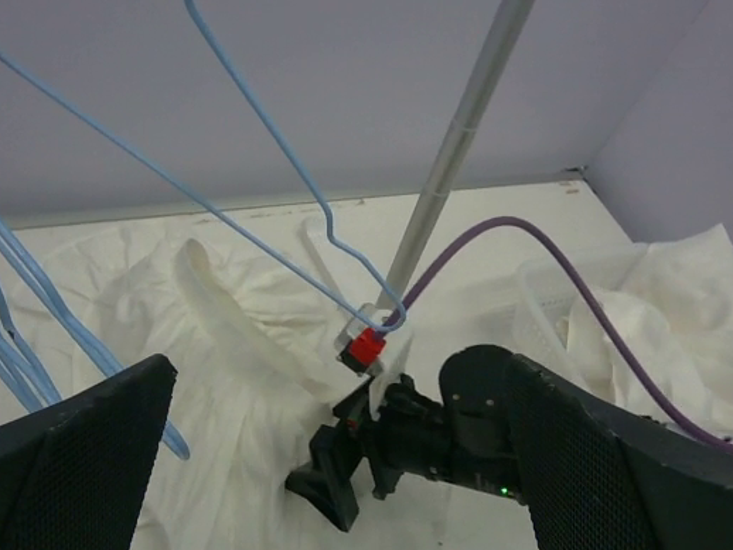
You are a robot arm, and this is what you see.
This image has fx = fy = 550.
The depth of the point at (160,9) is 54.6 centimetres.
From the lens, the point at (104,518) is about 10.7 centimetres away.
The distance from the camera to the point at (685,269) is 70.5 centimetres.
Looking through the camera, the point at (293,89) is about 67.4 centimetres away.
